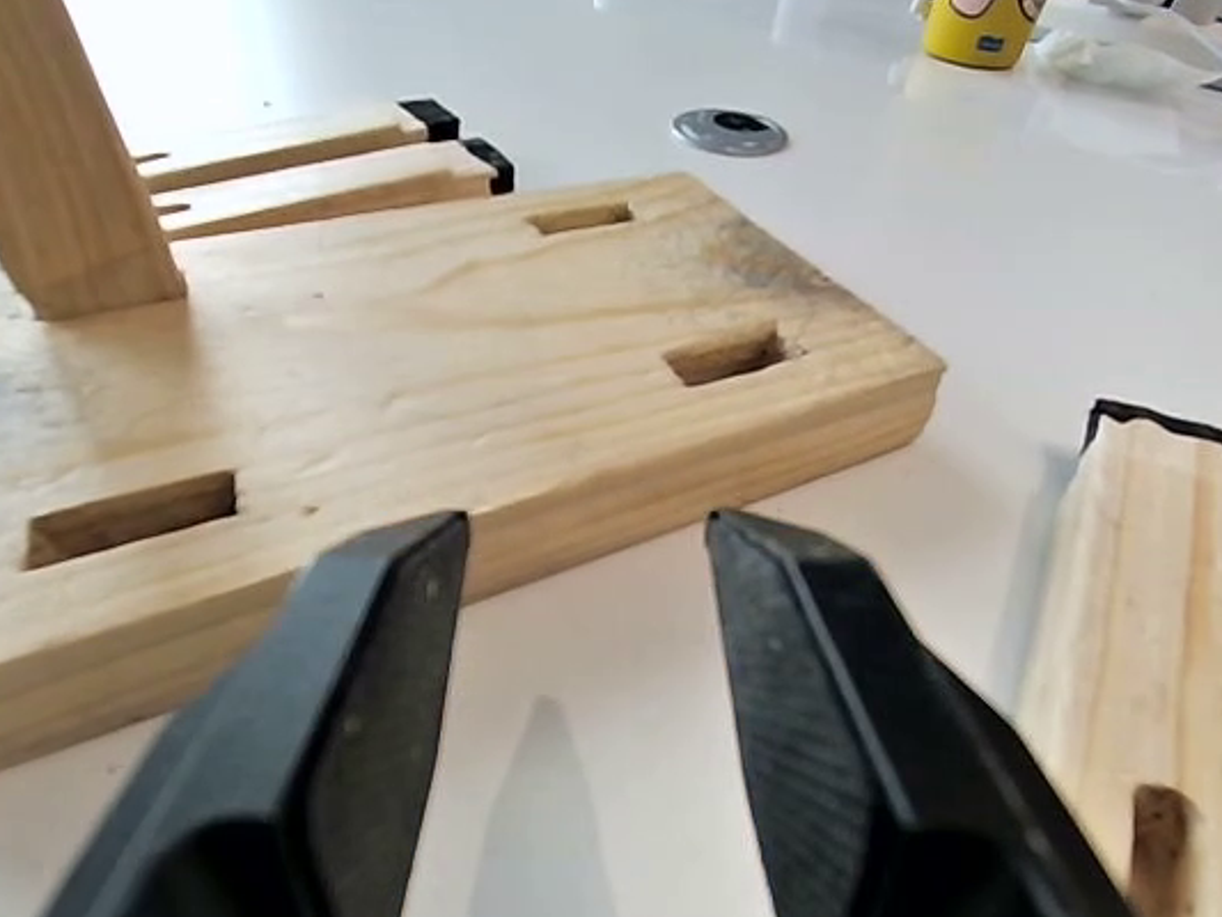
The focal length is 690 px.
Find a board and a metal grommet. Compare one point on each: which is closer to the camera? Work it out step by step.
Board: at (95, 496), depth ≈ 13.2 cm
Metal grommet: at (727, 131), depth ≈ 32.1 cm
Compare the depths: 13.2 < 32.1
Closer to the camera: board
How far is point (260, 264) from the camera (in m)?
0.190
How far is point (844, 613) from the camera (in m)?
0.067
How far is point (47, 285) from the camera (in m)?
0.164
